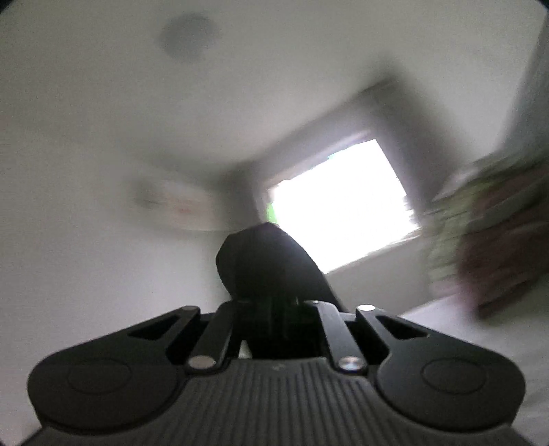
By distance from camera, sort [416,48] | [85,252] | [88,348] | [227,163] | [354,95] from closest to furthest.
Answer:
[88,348] → [85,252] → [416,48] → [354,95] → [227,163]

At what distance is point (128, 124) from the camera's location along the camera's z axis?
1964 millimetres

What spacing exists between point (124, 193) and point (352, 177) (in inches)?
90.54

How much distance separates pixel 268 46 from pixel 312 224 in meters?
1.93

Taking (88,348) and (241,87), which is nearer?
(88,348)

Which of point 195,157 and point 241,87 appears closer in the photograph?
point 241,87

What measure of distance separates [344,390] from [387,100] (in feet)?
9.60

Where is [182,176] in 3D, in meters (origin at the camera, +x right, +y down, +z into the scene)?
(-1.064, -0.579, 2.717)

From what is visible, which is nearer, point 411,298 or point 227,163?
point 411,298

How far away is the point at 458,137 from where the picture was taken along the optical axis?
5.794 feet

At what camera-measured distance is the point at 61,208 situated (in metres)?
1.49

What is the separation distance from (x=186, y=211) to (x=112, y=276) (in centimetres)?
111.0

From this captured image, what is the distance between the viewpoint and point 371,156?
2529 mm

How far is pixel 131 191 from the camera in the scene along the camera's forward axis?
2.11 m

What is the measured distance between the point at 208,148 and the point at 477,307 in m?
2.71

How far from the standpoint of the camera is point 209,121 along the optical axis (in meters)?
2.34

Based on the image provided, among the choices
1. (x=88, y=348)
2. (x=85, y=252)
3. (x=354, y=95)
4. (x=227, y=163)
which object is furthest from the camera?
(x=227, y=163)

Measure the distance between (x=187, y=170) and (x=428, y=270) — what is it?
9.073 feet

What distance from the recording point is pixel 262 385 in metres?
0.05

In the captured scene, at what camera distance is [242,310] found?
9.7 centimetres

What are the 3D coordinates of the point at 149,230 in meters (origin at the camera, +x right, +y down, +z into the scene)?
(-1.159, 0.018, 2.129)

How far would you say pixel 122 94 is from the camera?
65.60 inches

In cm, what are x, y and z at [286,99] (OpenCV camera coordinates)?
(9.0, -128.5, 235.0)
